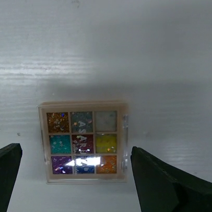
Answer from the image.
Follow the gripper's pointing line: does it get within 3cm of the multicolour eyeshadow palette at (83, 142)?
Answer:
Yes.
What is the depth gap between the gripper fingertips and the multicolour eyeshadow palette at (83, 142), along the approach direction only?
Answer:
About 17mm.
